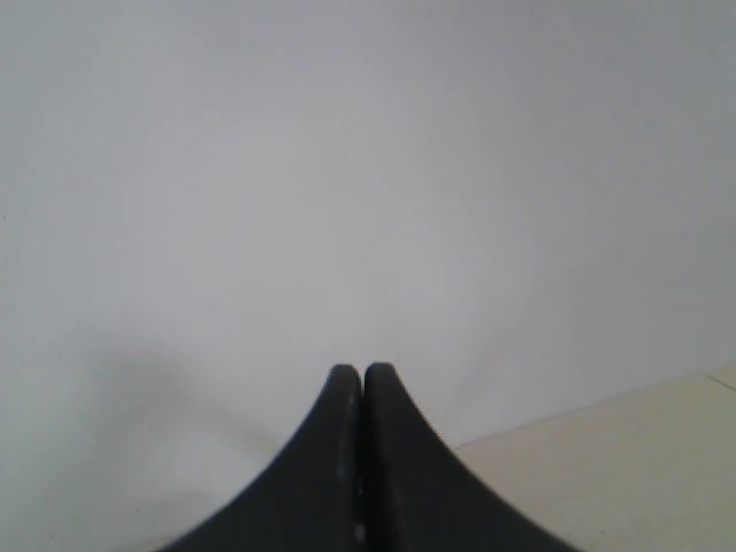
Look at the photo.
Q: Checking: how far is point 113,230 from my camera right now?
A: Approx. 65.0 cm.
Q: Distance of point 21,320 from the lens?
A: Approx. 66.9 cm.
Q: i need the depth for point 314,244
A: Approx. 65.3 cm.
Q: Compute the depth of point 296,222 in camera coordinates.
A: Approx. 64.8 cm.
